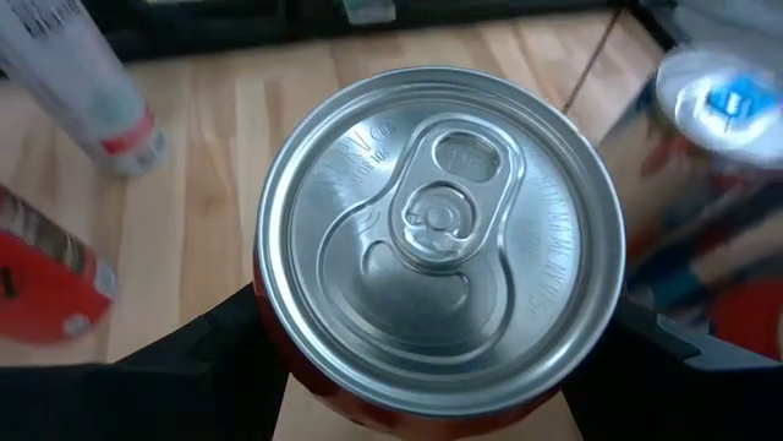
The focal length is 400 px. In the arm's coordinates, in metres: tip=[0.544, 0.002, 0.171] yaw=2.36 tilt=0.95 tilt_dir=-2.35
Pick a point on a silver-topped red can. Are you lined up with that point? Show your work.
Silver-topped red can: pixel (438, 256)
Where the gripper would land if lowered vertically: (426, 284)
Gap right in the image: about -0.001 m
Gap up in the image: about -0.013 m (measured parallel to the ground, though from here the point appears above the landing spot)
Image right, in the arm's axes = (cos(yaw), sin(yaw)) = (cos(2.36), sin(2.36)) = (-0.710, 0.704)
Image up, in the arm's axes = (-sin(yaw), cos(yaw)) = (-0.704, -0.710)
Move = gap right * image right + gap up * image up = -0.001 * (-0.710, 0.704) + (-0.013) * (-0.704, -0.710) = (0.010, 0.009) m
Target = tip + move = (0.544, 0.002) + (0.010, 0.009) = (0.554, 0.011) m
Length of the move = sqrt(0.010^2 + 0.009^2) = 0.013 m
Lined up (within 0.02 m)? 0.013 < 0.02, so yes
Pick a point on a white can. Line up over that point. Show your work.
White can: pixel (58, 56)
Where the gripper would land if lowered vertically: (426, 284)
Gap right in the image: about -0.202 m
Gap up in the image: about 0.158 m
Image right, in the arm's axes = (cos(yaw), sin(yaw)) = (cos(2.36), sin(2.36)) = (-0.710, 0.704)
Image up, in the arm's axes = (-sin(yaw), cos(yaw)) = (-0.704, -0.710)
Move = gap right * image right + gap up * image up = -0.202 * (-0.710, 0.704) + 0.158 * (-0.704, -0.710) = (0.032, -0.254) m
Target = tip + move = (0.544, 0.002) + (0.032, -0.254) = (0.576, -0.252) m
Length of the move = sqrt(0.032^2 + (-0.254)^2) = 0.256 m
Lined up to begin with (within 0.02 m)? 0.256 >= 0.02, so no
